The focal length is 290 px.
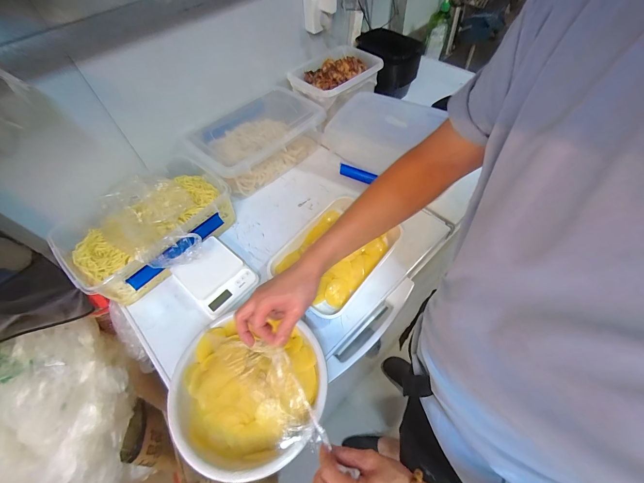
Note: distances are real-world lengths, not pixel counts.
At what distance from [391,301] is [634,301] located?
50.3 centimetres

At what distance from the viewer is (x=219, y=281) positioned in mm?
663

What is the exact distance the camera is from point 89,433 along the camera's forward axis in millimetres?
689

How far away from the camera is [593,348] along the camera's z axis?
0.185 meters

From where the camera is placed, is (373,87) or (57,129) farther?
(373,87)

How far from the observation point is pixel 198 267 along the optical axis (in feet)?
2.221

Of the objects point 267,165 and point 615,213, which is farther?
point 267,165

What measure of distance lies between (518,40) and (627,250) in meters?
0.191

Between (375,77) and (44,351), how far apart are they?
1.223 m

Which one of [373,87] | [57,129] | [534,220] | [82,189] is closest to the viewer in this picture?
[534,220]

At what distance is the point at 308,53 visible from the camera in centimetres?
107.0

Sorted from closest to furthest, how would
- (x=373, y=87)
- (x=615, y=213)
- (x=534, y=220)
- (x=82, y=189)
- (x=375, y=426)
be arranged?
(x=615, y=213), (x=534, y=220), (x=82, y=189), (x=373, y=87), (x=375, y=426)

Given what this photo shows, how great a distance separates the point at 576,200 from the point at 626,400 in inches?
4.65

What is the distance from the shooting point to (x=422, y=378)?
0.464m

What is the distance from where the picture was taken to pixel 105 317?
2.879 ft

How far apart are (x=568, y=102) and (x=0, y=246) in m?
0.929

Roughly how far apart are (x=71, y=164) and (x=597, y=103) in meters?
0.923

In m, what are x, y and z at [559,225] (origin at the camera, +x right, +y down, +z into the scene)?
(0.157, -0.010, 0.195)

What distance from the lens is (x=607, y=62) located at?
169 mm

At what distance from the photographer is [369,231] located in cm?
44.2

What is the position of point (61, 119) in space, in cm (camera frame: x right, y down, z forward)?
(-56.0, -26.2, 63.4)

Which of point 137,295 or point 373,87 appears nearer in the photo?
point 137,295

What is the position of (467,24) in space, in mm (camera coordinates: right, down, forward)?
(774, -1155, 1565)
